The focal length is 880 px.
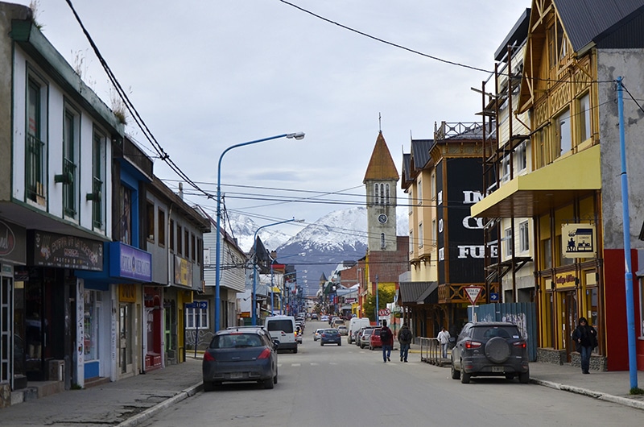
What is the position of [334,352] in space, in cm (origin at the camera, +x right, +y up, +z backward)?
(76, -849, -5397)

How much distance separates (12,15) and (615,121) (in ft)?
60.9

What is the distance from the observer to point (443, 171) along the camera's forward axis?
177 ft

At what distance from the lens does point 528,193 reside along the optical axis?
28188mm

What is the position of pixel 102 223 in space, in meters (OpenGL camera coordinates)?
(-5.20, -0.24, -20.94)

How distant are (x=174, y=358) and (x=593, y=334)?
59.6ft

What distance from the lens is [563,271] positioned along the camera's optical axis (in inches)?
1216

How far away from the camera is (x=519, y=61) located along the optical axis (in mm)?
38469

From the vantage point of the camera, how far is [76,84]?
17.9 m

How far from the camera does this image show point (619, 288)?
86.9 feet

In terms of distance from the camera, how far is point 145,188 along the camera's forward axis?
1107 inches

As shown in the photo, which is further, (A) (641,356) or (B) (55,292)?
(A) (641,356)

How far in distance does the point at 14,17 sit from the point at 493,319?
91.3ft

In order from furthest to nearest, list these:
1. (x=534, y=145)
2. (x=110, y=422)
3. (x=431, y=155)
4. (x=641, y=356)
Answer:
1. (x=431, y=155)
2. (x=534, y=145)
3. (x=641, y=356)
4. (x=110, y=422)

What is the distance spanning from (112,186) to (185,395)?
240 inches

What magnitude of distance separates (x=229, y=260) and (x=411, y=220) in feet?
46.2

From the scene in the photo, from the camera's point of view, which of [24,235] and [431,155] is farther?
[431,155]

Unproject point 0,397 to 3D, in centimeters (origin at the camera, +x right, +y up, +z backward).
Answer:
(-597, -341, -1639)

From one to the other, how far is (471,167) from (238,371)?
114 feet

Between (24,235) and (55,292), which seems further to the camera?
(55,292)

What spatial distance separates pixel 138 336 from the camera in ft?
94.8

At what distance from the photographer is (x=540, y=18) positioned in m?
31.8

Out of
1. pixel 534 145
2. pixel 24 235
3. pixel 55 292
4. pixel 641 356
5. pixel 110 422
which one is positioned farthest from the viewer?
pixel 534 145
